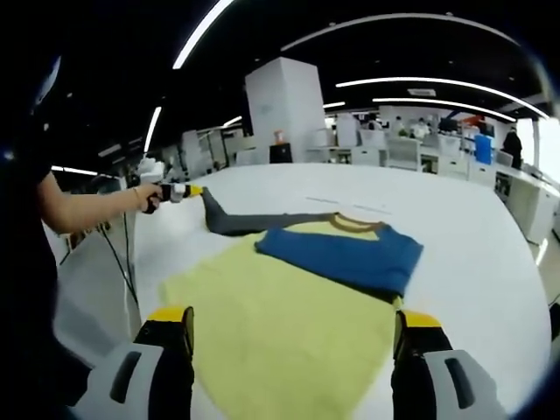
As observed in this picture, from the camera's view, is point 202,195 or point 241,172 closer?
point 202,195

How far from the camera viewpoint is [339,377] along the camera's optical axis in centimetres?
13.5

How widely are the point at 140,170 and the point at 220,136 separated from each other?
6077 mm

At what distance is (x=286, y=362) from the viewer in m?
0.161

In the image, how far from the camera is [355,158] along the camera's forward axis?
226.0 cm

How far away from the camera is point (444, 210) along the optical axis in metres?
0.395

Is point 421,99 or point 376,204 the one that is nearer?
point 376,204

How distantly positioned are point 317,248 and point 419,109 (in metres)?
6.953

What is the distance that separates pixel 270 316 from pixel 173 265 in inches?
11.10

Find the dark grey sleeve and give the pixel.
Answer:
(254,220)

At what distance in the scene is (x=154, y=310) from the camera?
0.240m

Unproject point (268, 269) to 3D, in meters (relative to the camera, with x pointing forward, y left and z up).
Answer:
(0.315, 0.039, -0.076)

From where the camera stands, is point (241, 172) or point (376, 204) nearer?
point (376, 204)

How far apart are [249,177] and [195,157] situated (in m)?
5.035

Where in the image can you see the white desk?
[455, 227]

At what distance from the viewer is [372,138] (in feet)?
6.870

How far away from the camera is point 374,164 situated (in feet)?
6.958

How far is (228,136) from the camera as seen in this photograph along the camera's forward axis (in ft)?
17.859

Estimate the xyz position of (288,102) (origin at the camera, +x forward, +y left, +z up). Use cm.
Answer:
(252.8, 3.5, 198.2)
